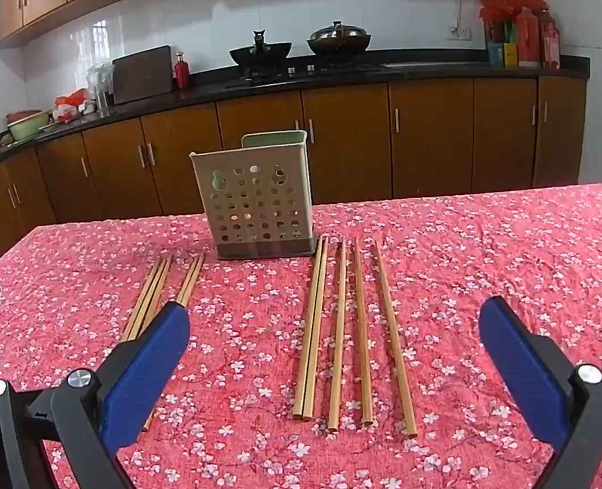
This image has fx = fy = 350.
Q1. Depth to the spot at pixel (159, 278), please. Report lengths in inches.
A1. 16 in

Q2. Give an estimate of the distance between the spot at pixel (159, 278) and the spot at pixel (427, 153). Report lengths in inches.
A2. 55 in

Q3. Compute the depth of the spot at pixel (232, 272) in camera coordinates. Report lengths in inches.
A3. 16 in

